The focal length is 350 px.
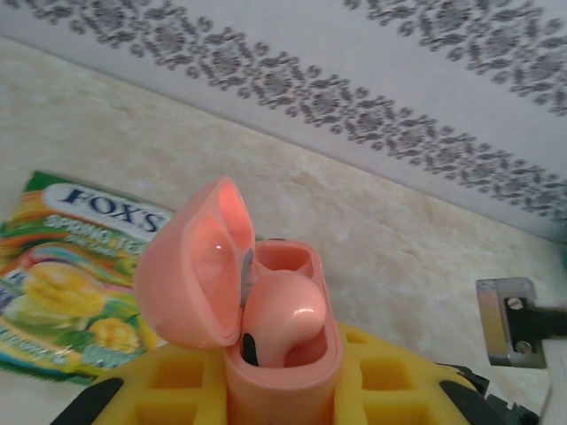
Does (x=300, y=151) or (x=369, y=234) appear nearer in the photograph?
(x=369, y=234)

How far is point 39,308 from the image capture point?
0.716 ft

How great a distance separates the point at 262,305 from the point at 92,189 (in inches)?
10.85

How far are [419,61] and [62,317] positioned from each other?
384 millimetres

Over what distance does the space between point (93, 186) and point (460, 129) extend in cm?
40.6

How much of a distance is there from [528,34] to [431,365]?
38.8cm

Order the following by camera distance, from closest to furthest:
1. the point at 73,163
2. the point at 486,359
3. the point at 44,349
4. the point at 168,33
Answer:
the point at 44,349
the point at 73,163
the point at 168,33
the point at 486,359

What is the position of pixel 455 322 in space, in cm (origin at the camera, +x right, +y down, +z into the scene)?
(20.0, 12.0, 38.7)

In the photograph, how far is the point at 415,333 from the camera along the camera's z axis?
35.7 centimetres

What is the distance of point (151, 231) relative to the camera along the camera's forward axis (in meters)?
0.28

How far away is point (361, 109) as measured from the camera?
404 mm

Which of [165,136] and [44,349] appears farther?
[165,136]

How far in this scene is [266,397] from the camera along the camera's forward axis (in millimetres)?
55

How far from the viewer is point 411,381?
0.203 ft

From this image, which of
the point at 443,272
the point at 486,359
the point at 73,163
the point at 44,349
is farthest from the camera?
the point at 443,272

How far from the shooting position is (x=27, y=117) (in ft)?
1.06

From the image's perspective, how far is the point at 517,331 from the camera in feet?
0.51

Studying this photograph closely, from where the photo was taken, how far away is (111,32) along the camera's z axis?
0.35m

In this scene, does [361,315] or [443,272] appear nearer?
[361,315]

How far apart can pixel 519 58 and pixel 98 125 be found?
1.401 feet

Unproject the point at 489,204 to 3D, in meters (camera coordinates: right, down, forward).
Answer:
(0.314, -0.016, 0.513)

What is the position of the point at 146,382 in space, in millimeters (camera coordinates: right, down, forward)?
(-23, 30, 62)

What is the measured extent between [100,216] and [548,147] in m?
0.51
